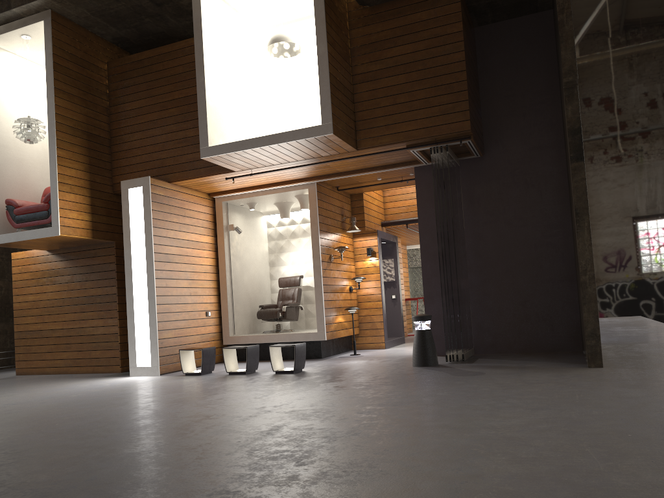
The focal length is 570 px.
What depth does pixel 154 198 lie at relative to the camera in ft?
29.5

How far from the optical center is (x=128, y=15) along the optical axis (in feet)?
30.3

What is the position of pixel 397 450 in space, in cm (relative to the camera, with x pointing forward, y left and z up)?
(336, -38, -101)

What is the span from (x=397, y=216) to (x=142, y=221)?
221 inches

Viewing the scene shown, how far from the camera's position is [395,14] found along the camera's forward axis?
799 centimetres

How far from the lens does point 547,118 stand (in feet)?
28.0

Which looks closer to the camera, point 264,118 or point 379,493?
point 379,493

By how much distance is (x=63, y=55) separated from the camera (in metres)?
9.04

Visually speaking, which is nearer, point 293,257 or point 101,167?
point 101,167

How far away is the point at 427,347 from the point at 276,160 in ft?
11.3

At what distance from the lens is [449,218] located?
8.06 m

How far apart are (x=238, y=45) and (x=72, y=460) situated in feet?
23.6

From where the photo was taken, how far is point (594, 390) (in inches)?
195

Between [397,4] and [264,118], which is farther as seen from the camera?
[264,118]

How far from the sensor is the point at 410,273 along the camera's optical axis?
63.6ft

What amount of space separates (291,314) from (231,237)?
5.98 ft

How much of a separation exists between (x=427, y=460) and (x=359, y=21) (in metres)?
6.89

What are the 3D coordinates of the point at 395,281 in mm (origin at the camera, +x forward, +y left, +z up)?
(12307, -1369, -72)

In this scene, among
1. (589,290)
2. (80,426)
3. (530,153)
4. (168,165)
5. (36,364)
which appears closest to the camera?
(80,426)

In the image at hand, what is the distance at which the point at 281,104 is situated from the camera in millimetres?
9509

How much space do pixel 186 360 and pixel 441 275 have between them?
397 cm

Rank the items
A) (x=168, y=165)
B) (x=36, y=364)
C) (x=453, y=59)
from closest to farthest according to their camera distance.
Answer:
(x=453, y=59)
(x=168, y=165)
(x=36, y=364)

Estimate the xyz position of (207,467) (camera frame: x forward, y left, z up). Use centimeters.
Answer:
(326, 71, -108)
